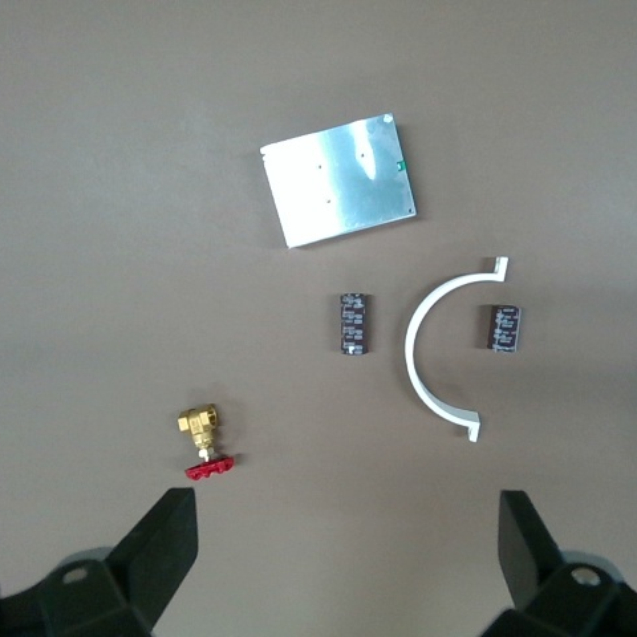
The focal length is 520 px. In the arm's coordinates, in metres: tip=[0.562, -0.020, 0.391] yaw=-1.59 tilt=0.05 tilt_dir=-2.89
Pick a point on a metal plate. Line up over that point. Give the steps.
Metal plate: at (339, 179)
Going straight down, the gripper lands at: (365, 335)
Offset right in the image ≈ -0.020 m
Offset up in the image ≈ 0.155 m
Image right, in the arm's axes = (cos(yaw), sin(yaw)) = (cos(-1.59), sin(-1.59)) = (-0.019, -1.000)
Image up, in the arm's axes = (-sin(yaw), cos(yaw)) = (1.000, -0.019)
Move = offset right * image right + offset up * image up = -0.020 * (-0.019, -1.000) + 0.155 * (1.000, -0.019) = (0.155, 0.017) m
New position = tip + move = (0.562, -0.020) + (0.155, 0.017) = (0.717, -0.003) m
Distance to move = sqrt(0.155^2 + 0.017^2) = 0.156 m
Already lined up (within 0.02 m)? 0.156 >= 0.02, so no
